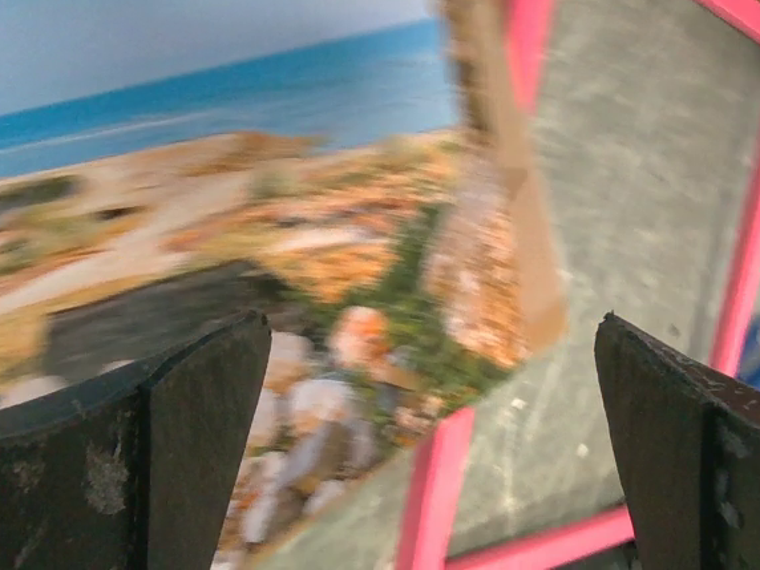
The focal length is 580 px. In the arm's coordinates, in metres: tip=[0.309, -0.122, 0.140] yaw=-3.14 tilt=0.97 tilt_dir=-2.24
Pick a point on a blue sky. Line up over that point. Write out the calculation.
Blue sky: pixel (40, 19)
Where the gripper would land: (250, 257)
Offset right in the picture ≈ -0.061 m
Offset up in the picture ≈ 0.084 m
Picture right, in the arm's axes = (cos(yaw), sin(yaw)) = (cos(-3.14), sin(-3.14)) = (-1.000, -0.002)
Picture up, in the arm's axes = (-sin(yaw), cos(yaw)) = (0.002, -1.000)
Move = offset right × picture right + offset up × picture up = -0.061 × (-1.000, -0.002) + 0.084 × (0.002, -1.000) = (0.061, -0.084) m
Goal = tip + move = (0.309, -0.122) + (0.061, -0.084) = (0.370, -0.206) m
Length of the move = √(0.061² + (-0.084)²) = 0.104 m
Lined up before moving (within 0.02 m)? 0.104 ≥ 0.02, so no
